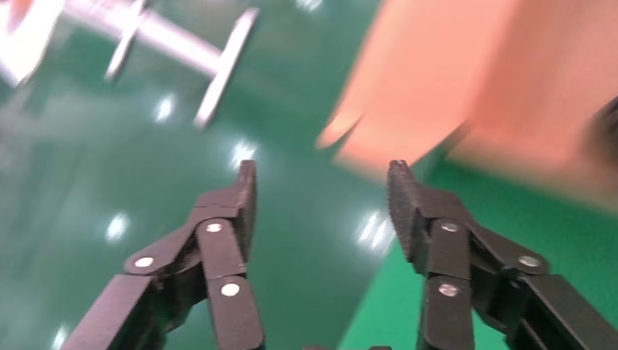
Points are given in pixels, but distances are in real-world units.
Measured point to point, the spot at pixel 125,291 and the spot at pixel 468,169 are 29 cm apart.
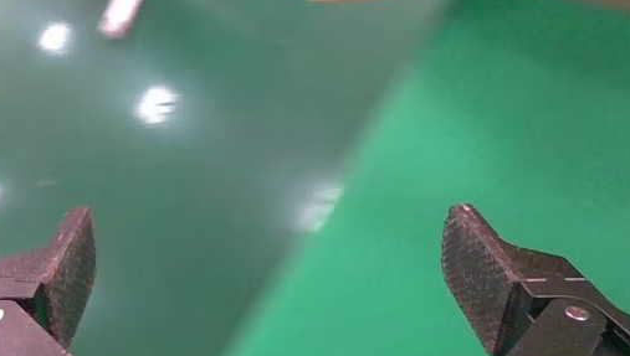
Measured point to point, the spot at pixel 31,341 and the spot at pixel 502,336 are 10 cm apart.
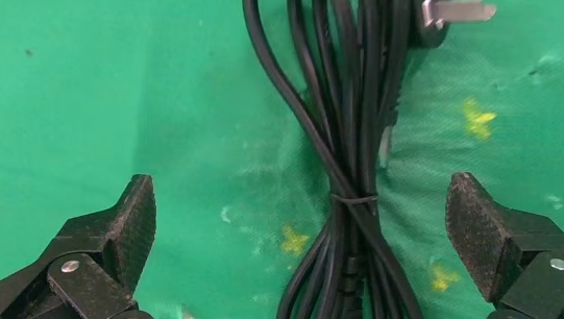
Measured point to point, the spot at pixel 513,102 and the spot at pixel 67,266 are 17 cm apart.
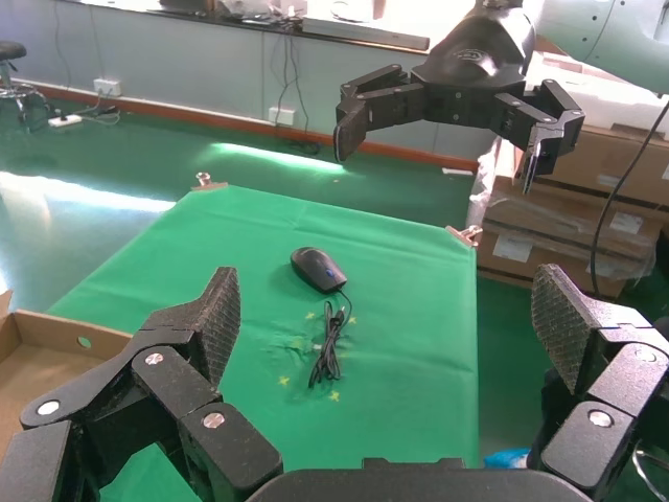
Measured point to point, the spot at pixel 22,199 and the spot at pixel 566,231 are 249 cm apart.
